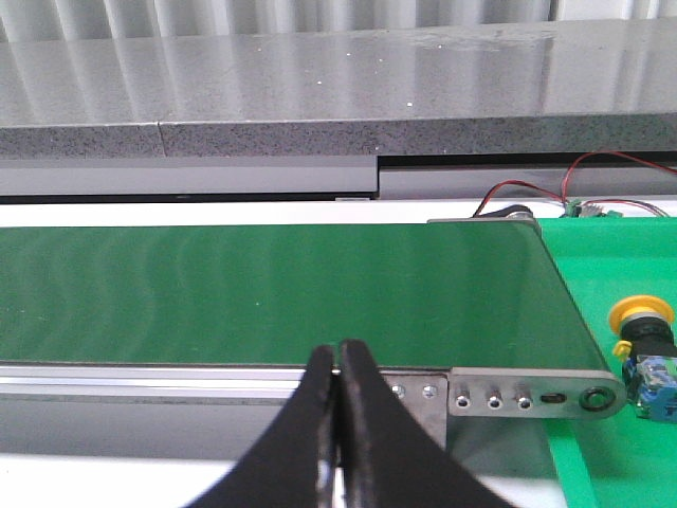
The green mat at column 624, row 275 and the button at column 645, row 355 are 5.2 in apart.
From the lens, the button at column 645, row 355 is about 12.1 in away.
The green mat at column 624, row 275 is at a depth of 16.7 in.
